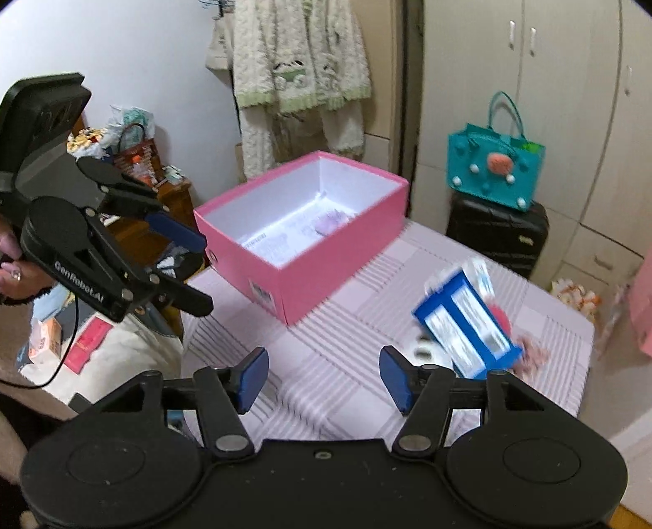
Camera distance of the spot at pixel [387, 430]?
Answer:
Roughly 0.296 m from the viewpoint.
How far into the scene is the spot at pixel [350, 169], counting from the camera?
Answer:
Around 0.563 m.
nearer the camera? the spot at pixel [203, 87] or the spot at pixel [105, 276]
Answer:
Closer: the spot at pixel [105, 276]
